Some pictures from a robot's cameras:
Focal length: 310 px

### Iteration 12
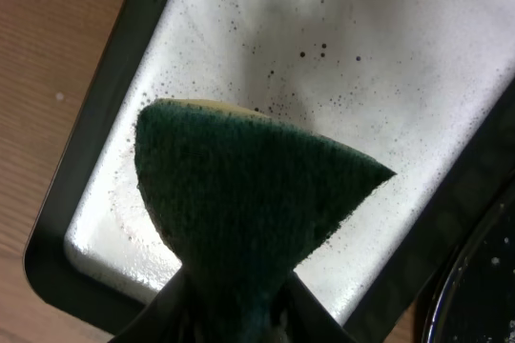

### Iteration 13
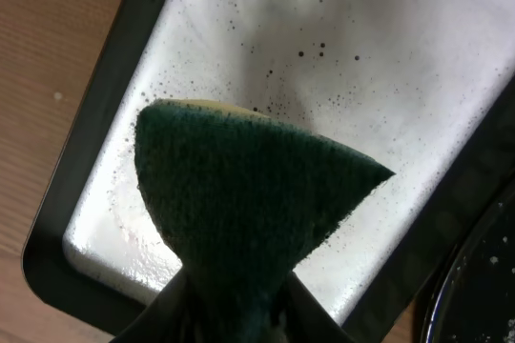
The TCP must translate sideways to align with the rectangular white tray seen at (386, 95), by 8.1 centimetres to the right.
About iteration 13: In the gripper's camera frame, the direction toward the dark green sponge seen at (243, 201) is up.
